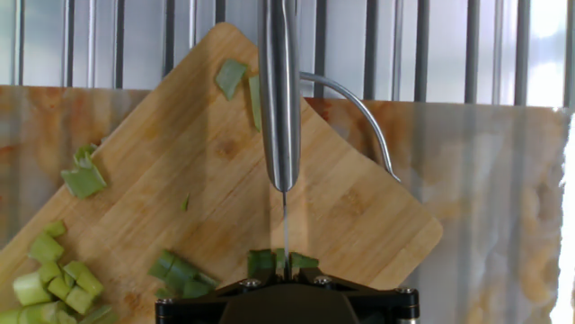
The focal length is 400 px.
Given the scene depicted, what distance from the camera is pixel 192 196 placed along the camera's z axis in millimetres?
310

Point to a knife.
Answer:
[279, 99]

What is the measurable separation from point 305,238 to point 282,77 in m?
0.175

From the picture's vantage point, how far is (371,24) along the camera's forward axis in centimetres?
32.5

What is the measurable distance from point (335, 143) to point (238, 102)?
8.0 centimetres

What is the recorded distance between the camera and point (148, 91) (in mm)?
324

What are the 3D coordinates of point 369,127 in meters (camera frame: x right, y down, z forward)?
(0.063, -0.032, 0.324)

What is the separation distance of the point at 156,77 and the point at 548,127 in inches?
12.38

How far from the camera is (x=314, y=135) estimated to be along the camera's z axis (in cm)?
30.9

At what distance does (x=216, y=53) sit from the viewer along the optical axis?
1.012 ft

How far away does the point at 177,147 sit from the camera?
31.0cm

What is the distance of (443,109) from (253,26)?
16.5 cm

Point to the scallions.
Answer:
(270,263)

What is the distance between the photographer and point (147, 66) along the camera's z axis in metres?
0.326

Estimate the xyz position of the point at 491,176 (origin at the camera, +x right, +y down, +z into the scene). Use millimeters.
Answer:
(160, 7, 324)

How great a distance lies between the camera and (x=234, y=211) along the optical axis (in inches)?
12.23
